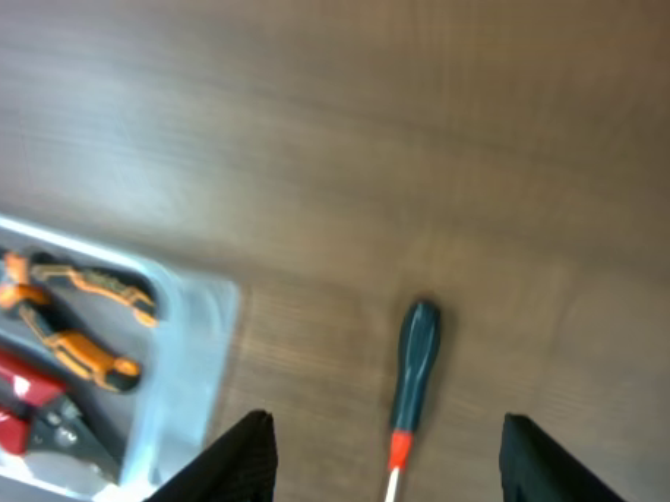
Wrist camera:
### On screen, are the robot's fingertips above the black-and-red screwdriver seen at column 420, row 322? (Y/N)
N.

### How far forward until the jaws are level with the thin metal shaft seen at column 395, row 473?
Along the gripper's pointing direction, the thin metal shaft seen at column 395, row 473 lies ahead of the fingertips by 5.1 in.

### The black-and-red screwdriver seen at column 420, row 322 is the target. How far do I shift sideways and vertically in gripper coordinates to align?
The in-plane displacement from the gripper axis to the black-and-red screwdriver seen at column 420, row 322 amounts to 0.6 in to the right and 2.8 in down.

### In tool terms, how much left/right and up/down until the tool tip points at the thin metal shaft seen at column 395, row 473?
Depth aside, aligning with the thin metal shaft seen at column 395, row 473 needs a move of 0.1 in to the right and 6.2 in down.

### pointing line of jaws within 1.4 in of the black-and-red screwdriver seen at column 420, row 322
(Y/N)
N

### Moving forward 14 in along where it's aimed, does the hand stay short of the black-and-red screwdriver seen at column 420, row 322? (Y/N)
N

